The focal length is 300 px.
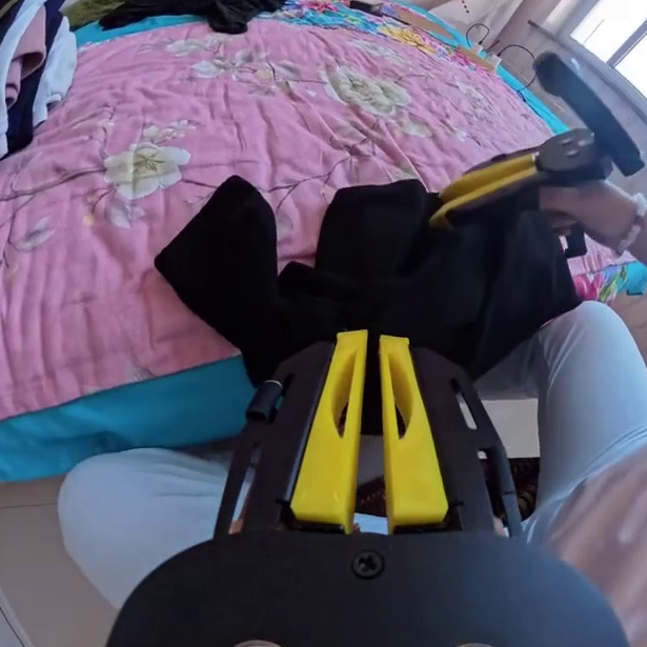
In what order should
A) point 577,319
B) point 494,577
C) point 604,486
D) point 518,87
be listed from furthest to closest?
point 518,87 > point 577,319 > point 604,486 > point 494,577

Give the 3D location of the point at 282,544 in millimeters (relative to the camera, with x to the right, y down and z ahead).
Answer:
(-10, 44, 50)

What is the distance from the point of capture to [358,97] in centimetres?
49.2

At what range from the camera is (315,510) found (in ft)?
0.199

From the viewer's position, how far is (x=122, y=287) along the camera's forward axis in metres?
0.259

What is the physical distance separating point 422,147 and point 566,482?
0.563 meters

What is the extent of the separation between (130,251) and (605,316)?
30.09 inches

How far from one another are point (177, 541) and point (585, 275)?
78.6 cm

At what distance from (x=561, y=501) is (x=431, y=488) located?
32.7 centimetres

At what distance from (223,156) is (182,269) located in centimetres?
17.6

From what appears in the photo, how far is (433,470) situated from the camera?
0.065m

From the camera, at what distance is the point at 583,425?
293 mm

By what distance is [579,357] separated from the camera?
1.239 ft

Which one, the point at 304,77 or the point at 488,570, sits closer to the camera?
the point at 488,570

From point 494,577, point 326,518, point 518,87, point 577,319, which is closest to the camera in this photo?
point 494,577

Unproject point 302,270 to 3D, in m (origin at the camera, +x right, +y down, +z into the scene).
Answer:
(-0.021, -0.050, 0.283)

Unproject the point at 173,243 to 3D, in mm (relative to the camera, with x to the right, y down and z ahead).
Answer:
(-152, -78, 274)

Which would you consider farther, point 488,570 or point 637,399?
point 637,399

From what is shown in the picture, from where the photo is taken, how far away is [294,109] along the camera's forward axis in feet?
1.403

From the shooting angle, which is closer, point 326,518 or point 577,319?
point 326,518

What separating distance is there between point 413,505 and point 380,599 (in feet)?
0.080

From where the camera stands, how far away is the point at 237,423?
1.006 ft

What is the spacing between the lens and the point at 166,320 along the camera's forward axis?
10.45 inches
